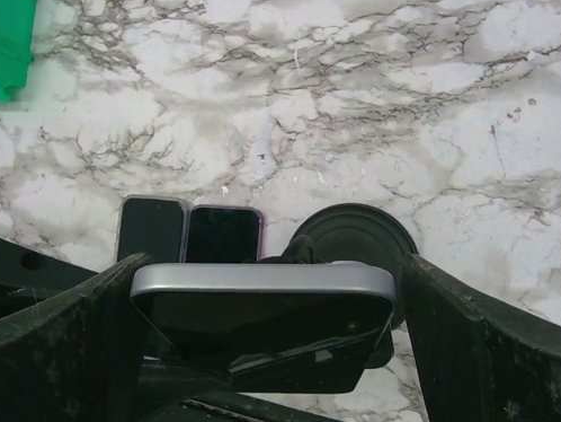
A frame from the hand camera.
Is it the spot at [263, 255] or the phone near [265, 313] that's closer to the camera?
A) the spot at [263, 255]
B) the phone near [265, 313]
B)
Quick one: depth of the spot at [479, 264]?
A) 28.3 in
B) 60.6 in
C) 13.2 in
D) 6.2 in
C)
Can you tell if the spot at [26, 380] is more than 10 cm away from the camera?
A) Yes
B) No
B)
